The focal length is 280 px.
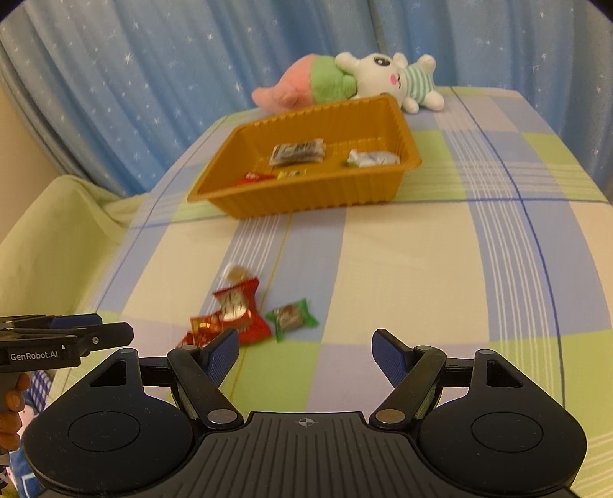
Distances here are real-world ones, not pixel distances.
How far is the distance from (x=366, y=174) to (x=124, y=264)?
0.41 m

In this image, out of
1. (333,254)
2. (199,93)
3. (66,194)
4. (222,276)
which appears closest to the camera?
(333,254)

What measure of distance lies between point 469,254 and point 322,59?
1.401ft

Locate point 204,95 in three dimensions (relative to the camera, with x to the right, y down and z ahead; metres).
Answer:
(-0.310, -0.518, 0.728)

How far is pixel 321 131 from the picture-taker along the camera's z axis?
426mm

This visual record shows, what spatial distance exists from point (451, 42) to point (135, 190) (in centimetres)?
132.6

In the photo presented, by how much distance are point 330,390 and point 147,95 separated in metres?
0.98

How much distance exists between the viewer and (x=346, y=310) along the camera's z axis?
0.854 ft

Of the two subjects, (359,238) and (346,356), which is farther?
(359,238)

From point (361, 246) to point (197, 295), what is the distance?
19.9 centimetres

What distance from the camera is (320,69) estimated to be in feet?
1.38

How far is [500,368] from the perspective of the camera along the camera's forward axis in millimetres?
71

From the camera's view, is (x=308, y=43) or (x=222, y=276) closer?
(x=222, y=276)

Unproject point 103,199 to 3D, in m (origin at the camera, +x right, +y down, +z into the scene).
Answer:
(-0.951, -0.310, 1.077)

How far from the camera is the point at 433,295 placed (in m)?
0.24

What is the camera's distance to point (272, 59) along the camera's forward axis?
0.62 metres

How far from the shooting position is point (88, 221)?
1020 millimetres

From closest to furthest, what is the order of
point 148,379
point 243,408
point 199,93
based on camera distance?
point 148,379
point 243,408
point 199,93

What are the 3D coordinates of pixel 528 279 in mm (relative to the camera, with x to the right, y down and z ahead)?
(213, 14, 214)

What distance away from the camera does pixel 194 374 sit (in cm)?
7.5

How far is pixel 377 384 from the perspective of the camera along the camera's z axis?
210mm

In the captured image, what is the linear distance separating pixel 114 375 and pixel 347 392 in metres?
0.18

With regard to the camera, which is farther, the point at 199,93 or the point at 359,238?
the point at 199,93
